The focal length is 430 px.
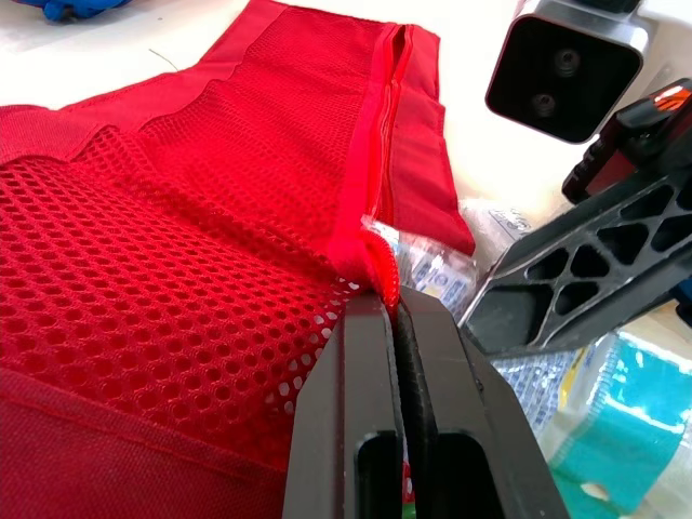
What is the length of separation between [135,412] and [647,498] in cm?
11.5

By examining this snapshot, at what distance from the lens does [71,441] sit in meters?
0.072

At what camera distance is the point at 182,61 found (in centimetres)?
27.2

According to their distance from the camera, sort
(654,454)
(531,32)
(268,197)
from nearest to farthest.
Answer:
(654,454), (531,32), (268,197)

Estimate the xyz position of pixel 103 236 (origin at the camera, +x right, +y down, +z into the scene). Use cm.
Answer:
(-6.0, -0.6, 10.3)

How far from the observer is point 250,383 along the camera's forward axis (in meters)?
0.085

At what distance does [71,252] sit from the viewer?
0.095m

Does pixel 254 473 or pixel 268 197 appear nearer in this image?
pixel 254 473

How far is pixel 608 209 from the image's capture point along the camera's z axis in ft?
0.330

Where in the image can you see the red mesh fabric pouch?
(162, 271)

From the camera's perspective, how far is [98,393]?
0.075 metres

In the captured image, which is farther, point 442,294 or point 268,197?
point 268,197

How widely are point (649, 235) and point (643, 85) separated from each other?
0.056 m

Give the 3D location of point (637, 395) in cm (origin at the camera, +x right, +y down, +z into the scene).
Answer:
(6.7, 3.1, 9.7)

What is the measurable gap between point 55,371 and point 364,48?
29.0 centimetres

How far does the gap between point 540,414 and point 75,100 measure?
0.254 metres

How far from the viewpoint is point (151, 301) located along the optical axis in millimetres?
91

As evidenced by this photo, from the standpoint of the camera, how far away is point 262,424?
8.3 cm
